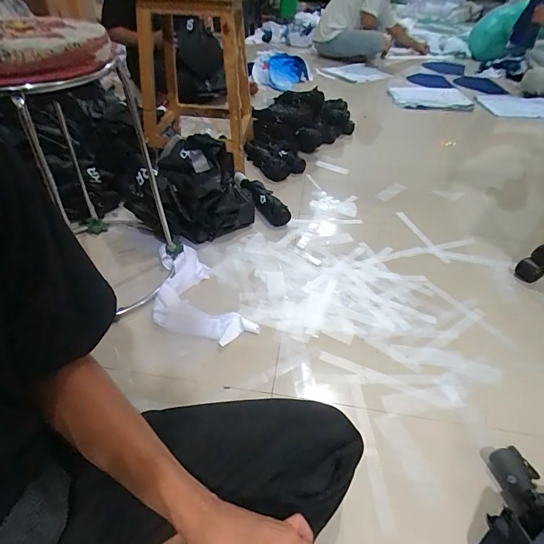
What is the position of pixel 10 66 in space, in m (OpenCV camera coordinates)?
(-0.337, -0.264, 0.463)

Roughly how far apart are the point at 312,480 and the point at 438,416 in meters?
0.306

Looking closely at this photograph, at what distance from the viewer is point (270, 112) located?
53.74 inches

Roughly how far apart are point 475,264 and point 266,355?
604mm

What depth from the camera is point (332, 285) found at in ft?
2.773

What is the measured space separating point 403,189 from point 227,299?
0.771 m

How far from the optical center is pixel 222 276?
860 mm

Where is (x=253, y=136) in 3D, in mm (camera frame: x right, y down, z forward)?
(-70, -510, 1356)

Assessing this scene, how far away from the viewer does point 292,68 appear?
2169mm

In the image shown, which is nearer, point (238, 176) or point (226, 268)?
point (226, 268)

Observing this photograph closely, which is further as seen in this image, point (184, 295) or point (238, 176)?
point (238, 176)

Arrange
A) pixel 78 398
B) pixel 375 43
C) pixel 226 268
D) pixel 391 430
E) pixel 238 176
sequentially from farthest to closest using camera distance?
pixel 375 43, pixel 238 176, pixel 226 268, pixel 391 430, pixel 78 398

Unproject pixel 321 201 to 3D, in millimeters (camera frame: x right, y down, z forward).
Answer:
(153, -215, 1101)

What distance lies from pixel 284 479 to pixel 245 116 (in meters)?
1.207

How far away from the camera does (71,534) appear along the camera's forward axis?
0.381 metres

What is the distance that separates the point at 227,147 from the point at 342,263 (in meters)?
0.562

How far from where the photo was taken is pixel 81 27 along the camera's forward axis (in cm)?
55.3

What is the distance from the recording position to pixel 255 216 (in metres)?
1.059

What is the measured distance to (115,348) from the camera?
0.696 meters

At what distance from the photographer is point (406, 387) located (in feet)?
2.170

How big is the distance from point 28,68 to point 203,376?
52.9 cm

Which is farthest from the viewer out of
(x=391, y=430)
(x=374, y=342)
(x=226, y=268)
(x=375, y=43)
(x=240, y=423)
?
(x=375, y=43)

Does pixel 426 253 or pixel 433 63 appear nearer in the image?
pixel 426 253
